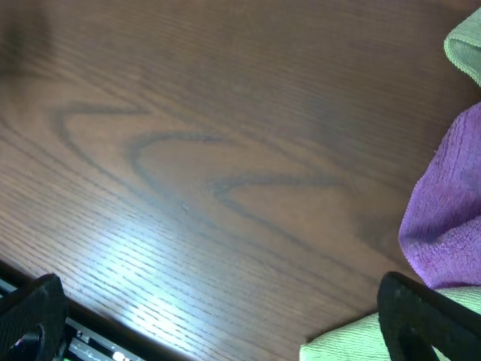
**Left or right of the gripper: the purple cloth at (480,201)?**
right

**In the direction the fingers point, how far is the purple cloth at (480,201) ahead of the jaws in mm?**
around 155 millimeters

